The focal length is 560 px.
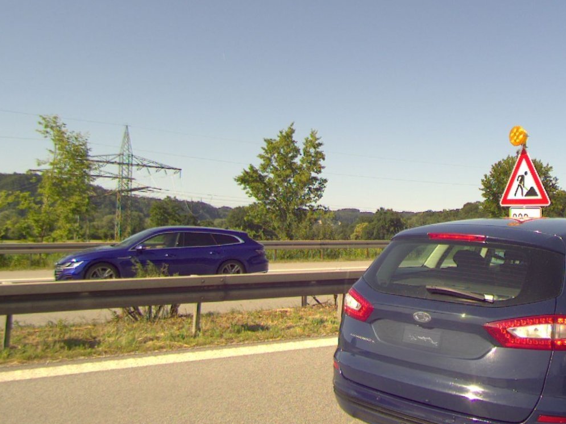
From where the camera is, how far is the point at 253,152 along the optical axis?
28.7 meters

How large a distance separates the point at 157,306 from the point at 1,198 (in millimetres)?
17135

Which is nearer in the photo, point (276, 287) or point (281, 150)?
point (276, 287)

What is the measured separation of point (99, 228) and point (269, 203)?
29.3ft

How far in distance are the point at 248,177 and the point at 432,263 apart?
955 inches

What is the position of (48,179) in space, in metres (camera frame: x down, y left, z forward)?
(-1.17, 8.68, 22.31)

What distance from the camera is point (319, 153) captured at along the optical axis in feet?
95.2

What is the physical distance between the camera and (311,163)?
2864 centimetres

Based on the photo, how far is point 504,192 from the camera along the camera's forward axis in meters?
10.2

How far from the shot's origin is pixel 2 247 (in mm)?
17944

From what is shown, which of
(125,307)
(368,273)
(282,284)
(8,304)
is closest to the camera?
(368,273)

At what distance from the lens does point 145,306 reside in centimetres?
777

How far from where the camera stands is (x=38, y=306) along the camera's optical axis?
19.6ft

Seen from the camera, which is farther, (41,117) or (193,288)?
(41,117)

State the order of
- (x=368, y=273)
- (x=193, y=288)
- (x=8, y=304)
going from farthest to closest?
(x=193, y=288) > (x=8, y=304) > (x=368, y=273)

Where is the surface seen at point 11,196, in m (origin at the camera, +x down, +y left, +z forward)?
(-0.56, 10.14, 22.64)

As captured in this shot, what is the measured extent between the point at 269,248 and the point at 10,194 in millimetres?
12779

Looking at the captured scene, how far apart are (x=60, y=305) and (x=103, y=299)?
1.33ft

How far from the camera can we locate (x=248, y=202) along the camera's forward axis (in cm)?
2893

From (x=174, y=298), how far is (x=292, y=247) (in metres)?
7.76

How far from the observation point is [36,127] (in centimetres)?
2317

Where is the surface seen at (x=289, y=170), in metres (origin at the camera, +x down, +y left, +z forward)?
(-2.17, -0.44, 30.69)

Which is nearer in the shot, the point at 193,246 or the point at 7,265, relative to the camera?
the point at 193,246
